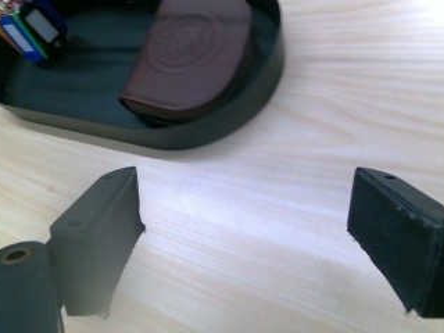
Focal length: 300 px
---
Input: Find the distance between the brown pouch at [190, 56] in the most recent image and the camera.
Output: Looks like 212 mm.
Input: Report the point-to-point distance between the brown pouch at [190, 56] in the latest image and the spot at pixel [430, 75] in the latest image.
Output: About 155 mm, straight-line.
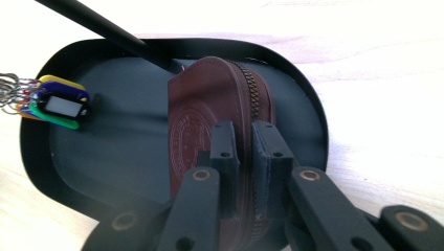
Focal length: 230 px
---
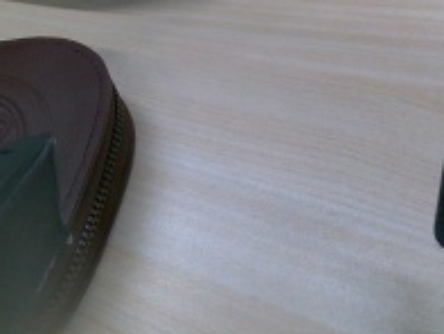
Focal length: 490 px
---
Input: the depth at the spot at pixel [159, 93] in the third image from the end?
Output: Roughly 206 mm.
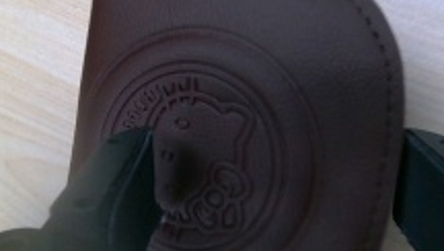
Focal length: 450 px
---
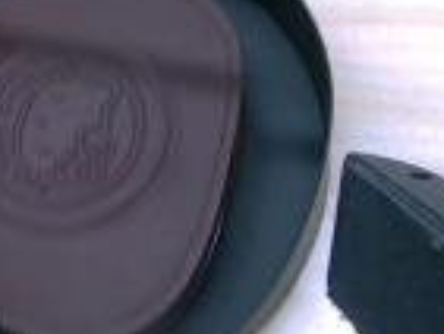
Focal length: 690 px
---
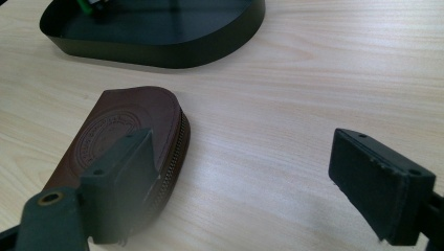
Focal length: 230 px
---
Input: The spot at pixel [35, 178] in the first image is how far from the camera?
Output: I'd say 243 mm.
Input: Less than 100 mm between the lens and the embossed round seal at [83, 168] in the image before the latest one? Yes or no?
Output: no
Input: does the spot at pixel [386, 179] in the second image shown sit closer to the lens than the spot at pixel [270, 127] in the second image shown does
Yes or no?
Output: no
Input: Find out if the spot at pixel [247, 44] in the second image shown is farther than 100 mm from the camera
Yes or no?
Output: yes
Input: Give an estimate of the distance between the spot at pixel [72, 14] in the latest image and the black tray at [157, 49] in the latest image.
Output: About 231 mm.
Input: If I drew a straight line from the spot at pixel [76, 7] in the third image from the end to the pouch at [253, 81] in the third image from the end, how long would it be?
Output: Looks like 77 mm.
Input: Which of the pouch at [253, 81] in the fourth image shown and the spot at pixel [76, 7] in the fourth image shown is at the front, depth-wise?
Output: Should be the pouch at [253, 81] in the fourth image shown.
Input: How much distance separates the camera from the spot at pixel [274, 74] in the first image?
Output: About 201 mm from the camera.
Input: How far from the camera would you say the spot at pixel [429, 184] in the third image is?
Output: Somewhere near 148 mm.
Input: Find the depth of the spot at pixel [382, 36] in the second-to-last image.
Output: I'd say 218 mm.
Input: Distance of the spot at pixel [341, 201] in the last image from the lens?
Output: Maybe 130 mm.
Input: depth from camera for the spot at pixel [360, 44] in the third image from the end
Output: 95 mm or so.
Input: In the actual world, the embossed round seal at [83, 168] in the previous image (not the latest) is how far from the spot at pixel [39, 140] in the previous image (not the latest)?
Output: They're about 16 mm apart.
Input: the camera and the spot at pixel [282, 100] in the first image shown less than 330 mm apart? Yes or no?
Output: yes
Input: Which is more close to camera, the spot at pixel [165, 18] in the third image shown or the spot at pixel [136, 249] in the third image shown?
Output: That's the spot at pixel [136, 249] in the third image shown.
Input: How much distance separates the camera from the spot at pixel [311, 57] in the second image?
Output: Depth: 167 mm.
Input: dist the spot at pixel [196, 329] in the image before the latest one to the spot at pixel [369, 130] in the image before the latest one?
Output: Just about 74 mm.
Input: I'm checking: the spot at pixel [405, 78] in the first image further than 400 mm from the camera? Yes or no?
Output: no
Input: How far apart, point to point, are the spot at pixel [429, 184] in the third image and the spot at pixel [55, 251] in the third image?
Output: Best guess: 108 mm.
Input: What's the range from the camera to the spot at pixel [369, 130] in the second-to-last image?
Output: Depth: 208 mm.
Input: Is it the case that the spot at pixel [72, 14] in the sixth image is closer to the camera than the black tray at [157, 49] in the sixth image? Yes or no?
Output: no
